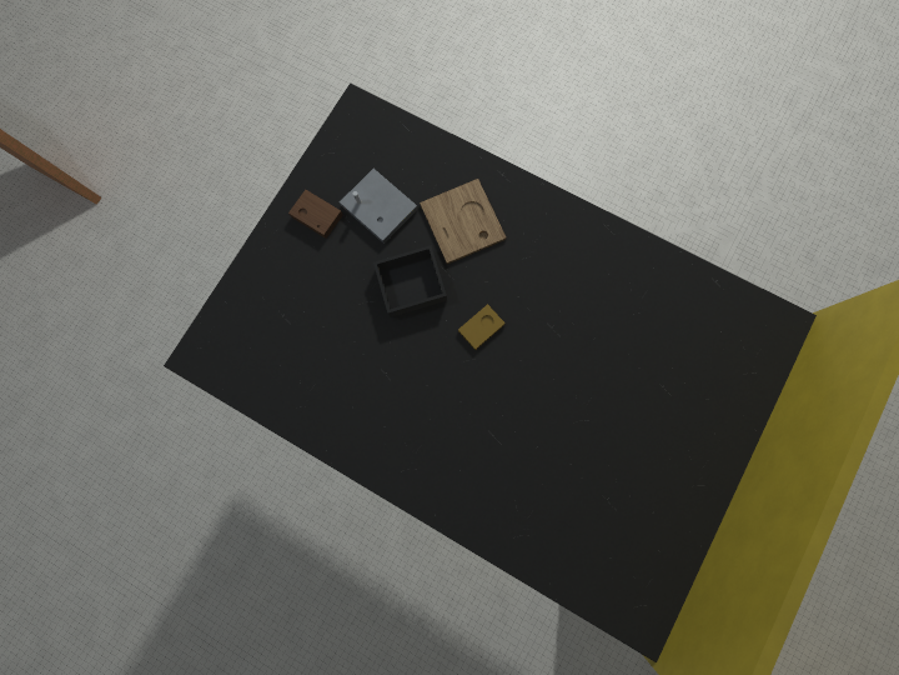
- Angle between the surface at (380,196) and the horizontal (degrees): 0
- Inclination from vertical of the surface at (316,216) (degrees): 90
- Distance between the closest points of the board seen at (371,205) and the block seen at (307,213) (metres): 0.011
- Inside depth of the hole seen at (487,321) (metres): 0.004
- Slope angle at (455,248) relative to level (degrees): 0
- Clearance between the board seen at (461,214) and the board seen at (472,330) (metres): 0.107
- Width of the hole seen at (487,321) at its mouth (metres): 0.025
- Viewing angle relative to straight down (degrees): 11
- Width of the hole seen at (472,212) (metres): 0.047
